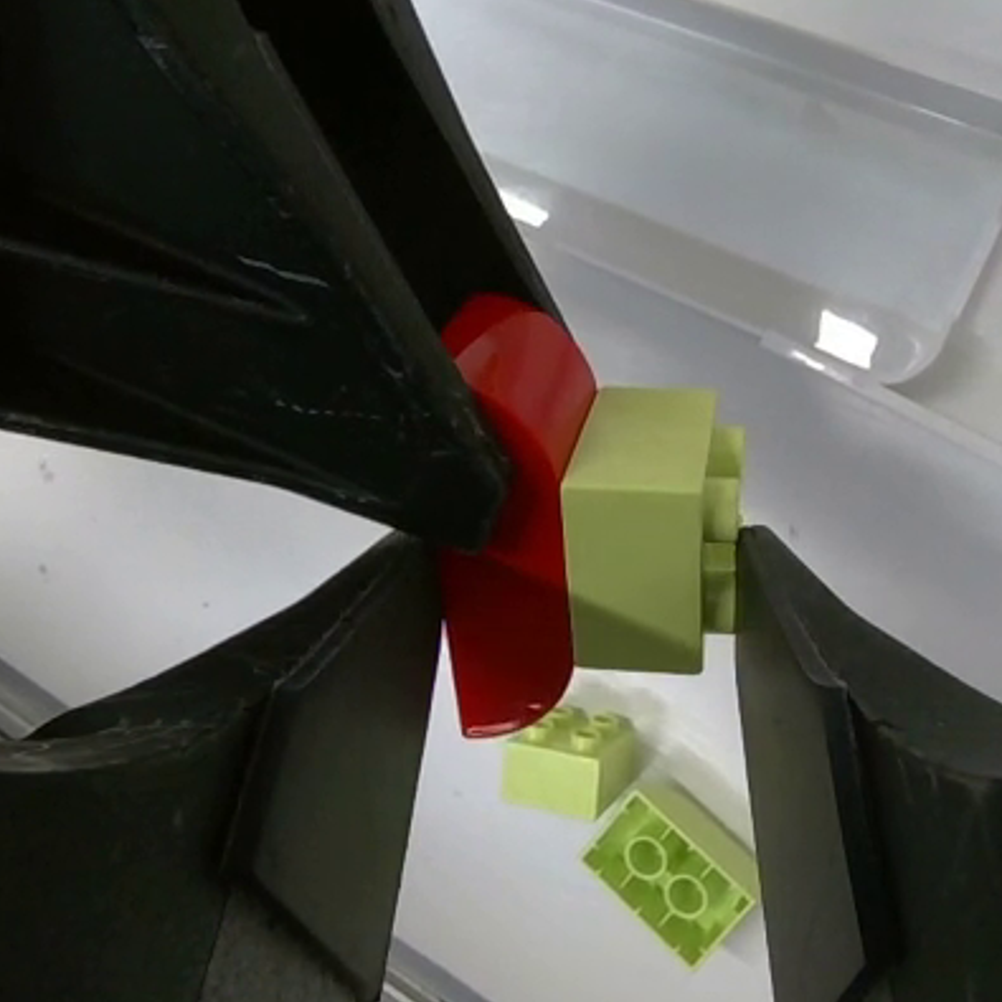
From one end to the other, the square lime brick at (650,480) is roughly 4.2cm.
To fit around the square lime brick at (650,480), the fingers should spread 2.4cm.
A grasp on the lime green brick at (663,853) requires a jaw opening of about 4.7cm.
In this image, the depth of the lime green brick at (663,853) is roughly 29.9cm.
